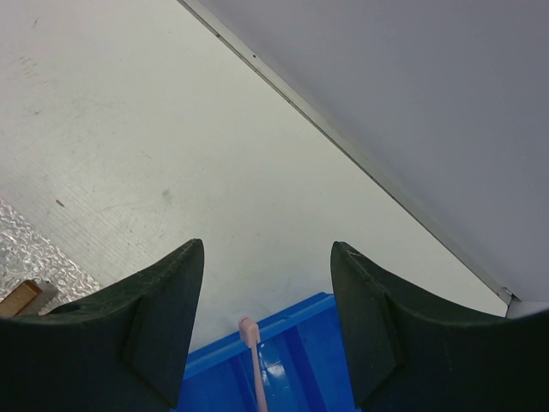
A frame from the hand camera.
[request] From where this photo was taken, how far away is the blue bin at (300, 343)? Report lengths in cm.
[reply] 43.5
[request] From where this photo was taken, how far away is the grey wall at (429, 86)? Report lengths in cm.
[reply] 46.4
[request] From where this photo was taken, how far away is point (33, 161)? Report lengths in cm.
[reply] 41.8
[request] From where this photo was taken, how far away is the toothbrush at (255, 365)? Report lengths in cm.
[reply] 38.3
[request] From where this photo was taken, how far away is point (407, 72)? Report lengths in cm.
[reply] 46.9
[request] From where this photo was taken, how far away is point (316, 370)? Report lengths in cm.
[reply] 44.2
